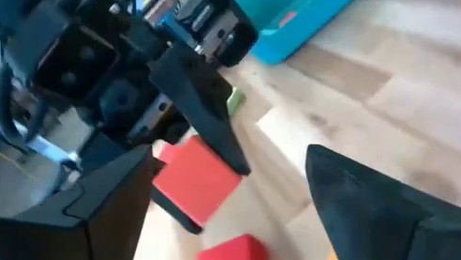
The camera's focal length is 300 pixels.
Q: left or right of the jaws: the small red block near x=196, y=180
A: That's left.
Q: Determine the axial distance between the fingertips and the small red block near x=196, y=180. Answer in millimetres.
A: Approx. 24 mm.
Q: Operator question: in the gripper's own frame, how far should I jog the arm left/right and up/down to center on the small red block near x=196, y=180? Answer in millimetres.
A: Move 14 mm to the left and 24 mm down.
